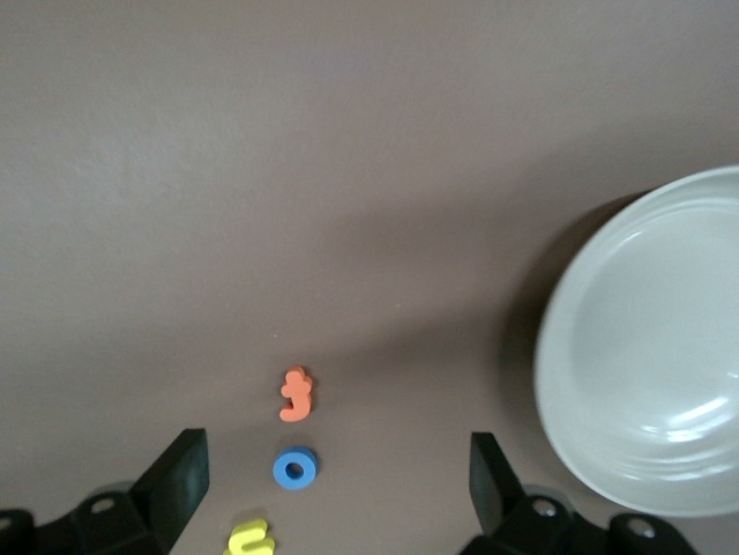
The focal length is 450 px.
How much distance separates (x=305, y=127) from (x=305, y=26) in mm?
48

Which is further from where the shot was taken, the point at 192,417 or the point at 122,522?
the point at 192,417

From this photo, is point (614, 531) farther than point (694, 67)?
No

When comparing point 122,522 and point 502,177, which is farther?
point 502,177

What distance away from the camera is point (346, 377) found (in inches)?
10.15

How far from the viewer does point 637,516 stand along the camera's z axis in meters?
0.10

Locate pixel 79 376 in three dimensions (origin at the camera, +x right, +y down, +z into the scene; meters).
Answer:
(-0.167, 0.055, 0.251)

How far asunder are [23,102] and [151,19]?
7.7 centimetres

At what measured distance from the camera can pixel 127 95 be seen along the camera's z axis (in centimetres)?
22.2

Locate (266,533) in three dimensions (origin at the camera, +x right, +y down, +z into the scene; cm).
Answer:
(-6.7, 15.9, 27.8)

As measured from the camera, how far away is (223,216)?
0.24m

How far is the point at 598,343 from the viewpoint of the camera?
255 mm

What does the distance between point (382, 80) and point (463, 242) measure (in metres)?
0.09

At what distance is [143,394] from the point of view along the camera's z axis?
0.837ft

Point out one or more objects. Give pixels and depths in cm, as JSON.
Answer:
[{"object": "beige plate", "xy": [647, 347], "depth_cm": 25.7}]

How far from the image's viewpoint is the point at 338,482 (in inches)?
10.72

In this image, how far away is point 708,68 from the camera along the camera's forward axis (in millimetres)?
229

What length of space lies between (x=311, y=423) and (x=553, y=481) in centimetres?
15.5
